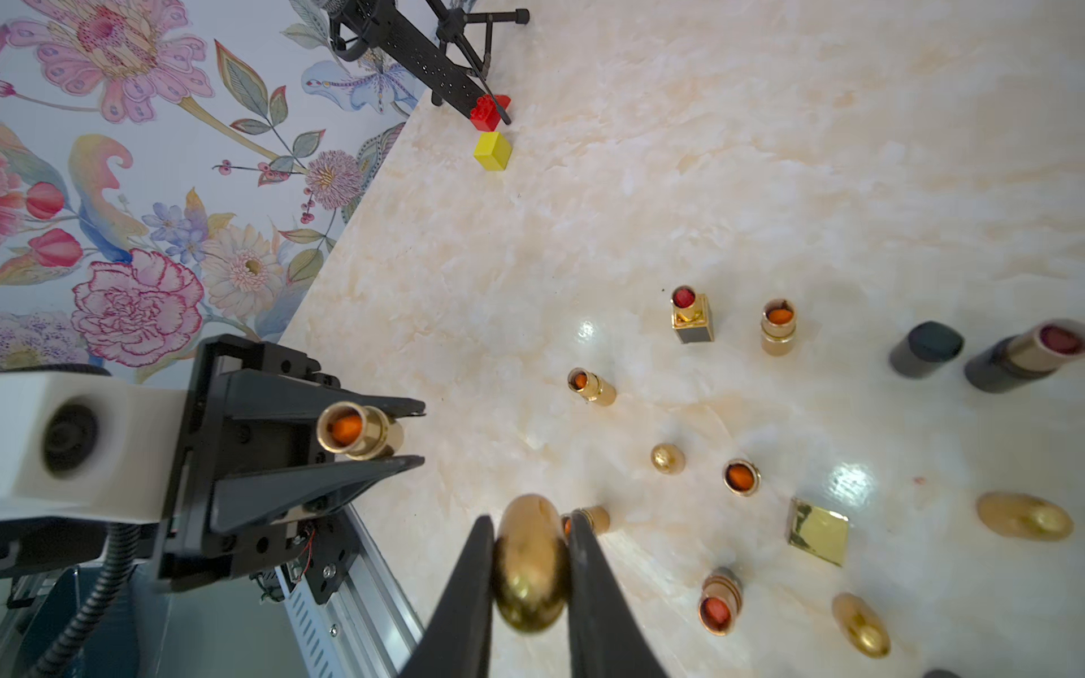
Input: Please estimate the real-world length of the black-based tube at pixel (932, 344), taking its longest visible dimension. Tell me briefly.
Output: Somewhere around 3.7 centimeters.
